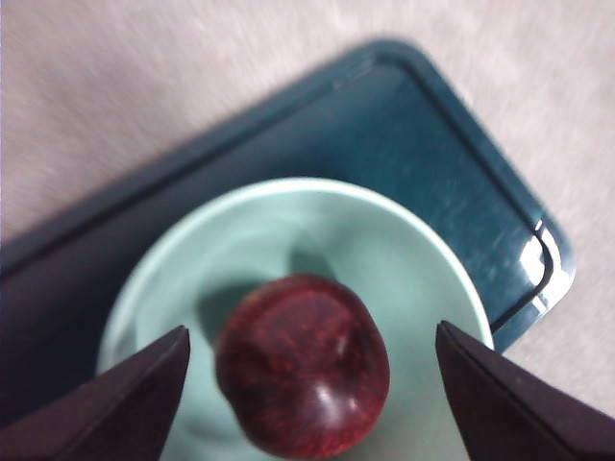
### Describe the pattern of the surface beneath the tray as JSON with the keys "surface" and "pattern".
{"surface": "beige-grey", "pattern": "speckled"}

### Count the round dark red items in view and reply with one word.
One

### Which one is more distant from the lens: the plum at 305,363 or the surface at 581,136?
surface at 581,136

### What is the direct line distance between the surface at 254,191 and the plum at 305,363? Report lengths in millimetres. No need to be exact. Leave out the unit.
59

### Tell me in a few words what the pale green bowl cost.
Can't tell from the photo.

